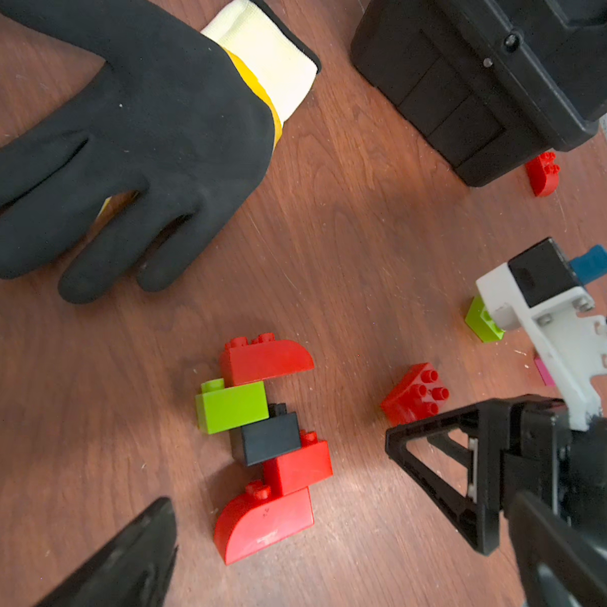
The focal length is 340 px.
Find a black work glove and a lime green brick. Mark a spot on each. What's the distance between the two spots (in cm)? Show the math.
Black work glove: pixel (169, 129), depth: about 20.7 cm
Lime green brick: pixel (230, 407), depth: about 17.5 cm
Gap across the image: about 15.8 cm
Depth gap = 20.7 - 17.5 = 3.2 cm
Straight-line distance = sqrt(gap across the image^2 + depth gap^2) = sqrt(15.8^2 + 3.2^2) = 16.1 cm
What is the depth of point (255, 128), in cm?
22.9
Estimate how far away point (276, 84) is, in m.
0.254
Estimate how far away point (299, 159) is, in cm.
26.6
